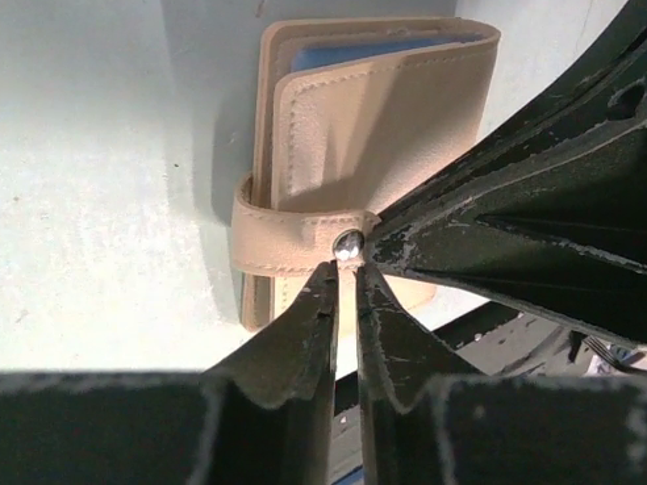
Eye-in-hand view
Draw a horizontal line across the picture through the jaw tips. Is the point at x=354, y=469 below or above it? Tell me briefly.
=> In the picture, the point at x=354, y=469 is below the jaw tips.
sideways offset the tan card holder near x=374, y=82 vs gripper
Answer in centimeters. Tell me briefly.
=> Estimate: 0.7 cm to the right.
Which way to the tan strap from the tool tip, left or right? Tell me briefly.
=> The tan strap? left.
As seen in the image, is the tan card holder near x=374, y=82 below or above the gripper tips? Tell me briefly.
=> The tan card holder near x=374, y=82 appears above the gripper tips in the image.
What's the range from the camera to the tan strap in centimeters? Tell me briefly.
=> Looks like 15.2 cm.
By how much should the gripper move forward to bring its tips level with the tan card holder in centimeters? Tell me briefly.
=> 3.7 cm along the approach axis.
